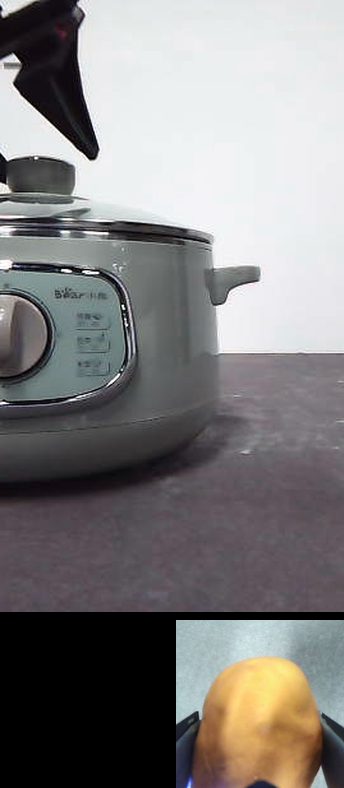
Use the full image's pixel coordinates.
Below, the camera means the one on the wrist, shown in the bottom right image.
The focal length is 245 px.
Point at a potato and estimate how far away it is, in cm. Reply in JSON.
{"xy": [259, 731], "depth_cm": 9.0}
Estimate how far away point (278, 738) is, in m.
0.09
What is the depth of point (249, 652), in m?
0.27
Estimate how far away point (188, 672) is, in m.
0.27
